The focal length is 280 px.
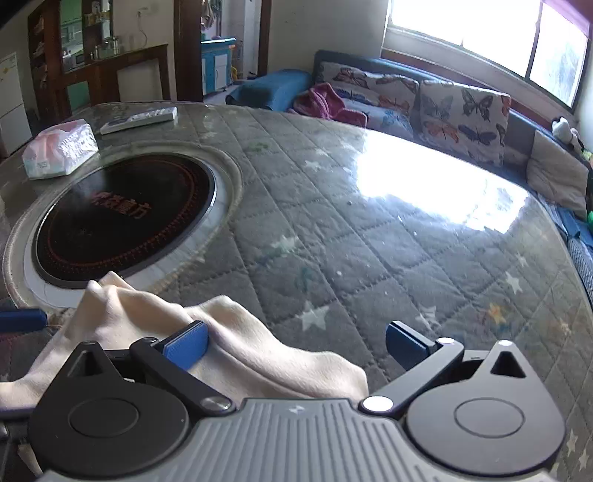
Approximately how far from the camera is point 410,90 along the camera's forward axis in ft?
4.21

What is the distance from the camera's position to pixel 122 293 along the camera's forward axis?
15.1 centimetres

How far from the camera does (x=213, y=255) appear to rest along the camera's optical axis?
21.3 cm

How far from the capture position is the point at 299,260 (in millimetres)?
216

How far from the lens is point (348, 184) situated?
29.9 centimetres

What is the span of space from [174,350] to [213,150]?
308mm

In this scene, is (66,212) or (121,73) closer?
(66,212)

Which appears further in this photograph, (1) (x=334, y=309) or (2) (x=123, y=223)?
(2) (x=123, y=223)

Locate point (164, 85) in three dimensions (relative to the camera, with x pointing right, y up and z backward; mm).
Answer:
(-1150, 1494, -1857)

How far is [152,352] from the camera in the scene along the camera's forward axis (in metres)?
0.08

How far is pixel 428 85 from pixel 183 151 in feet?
5.04

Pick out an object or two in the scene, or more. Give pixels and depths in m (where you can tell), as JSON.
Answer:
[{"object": "garment", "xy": [237, 340], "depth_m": 0.132}, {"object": "blue sofa", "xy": [274, 86], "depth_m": 1.071}, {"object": "table", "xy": [370, 237], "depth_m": 0.242}, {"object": "tissue pack", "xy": [59, 149]}, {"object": "round black cooktop", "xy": [122, 219], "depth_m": 0.239}]

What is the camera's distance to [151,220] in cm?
24.0

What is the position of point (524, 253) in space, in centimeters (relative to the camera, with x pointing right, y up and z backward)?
(27.8, 0.4, -25.2)

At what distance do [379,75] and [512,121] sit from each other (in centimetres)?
92.0

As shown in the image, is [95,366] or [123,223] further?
[123,223]

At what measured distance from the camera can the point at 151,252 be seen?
0.699ft

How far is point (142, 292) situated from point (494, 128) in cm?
183.3
